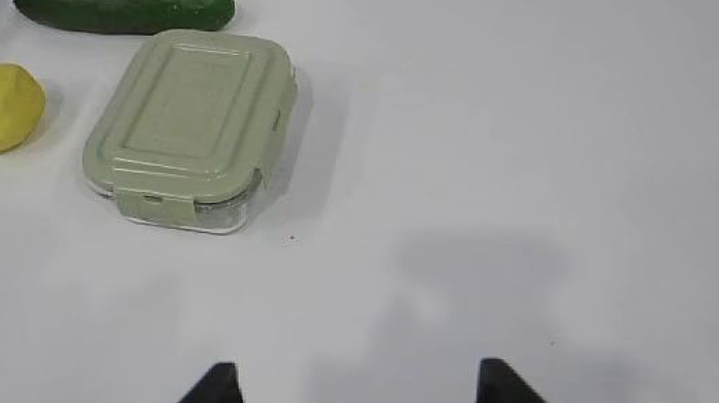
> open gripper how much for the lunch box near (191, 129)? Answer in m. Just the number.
0.109
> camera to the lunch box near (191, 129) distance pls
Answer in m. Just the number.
0.400
